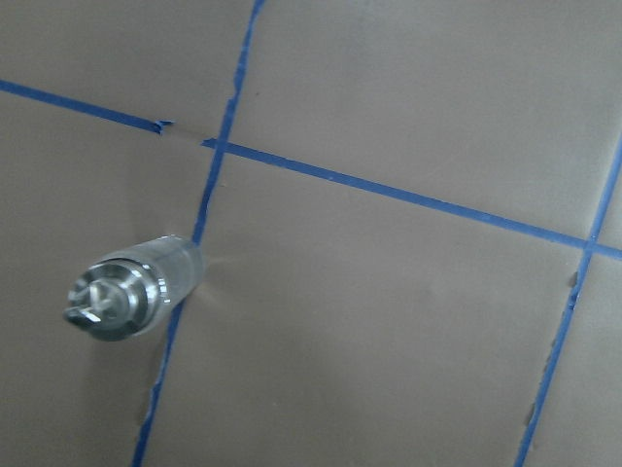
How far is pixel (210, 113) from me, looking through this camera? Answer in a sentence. Measured from the camera, pixel (210, 113) is 43.6 cm away.
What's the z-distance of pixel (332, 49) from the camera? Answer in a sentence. In this image, the depth of pixel (332, 49) is roughly 43.7 cm.
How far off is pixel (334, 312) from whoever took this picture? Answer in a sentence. The estimated depth of pixel (334, 312) from the camera is 46.3 cm.
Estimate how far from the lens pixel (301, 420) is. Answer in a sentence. From the lens, pixel (301, 420) is about 47.1 cm away.
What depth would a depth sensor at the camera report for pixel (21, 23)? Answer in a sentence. The image puts pixel (21, 23) at a depth of 41.7 cm.
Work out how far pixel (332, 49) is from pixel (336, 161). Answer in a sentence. In the real scene, pixel (332, 49) and pixel (336, 161) are separated by 10.9 cm, point to point.
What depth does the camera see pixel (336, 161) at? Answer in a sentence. The camera sees pixel (336, 161) at a depth of 44.8 cm.
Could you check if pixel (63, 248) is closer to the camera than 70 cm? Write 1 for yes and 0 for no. 1
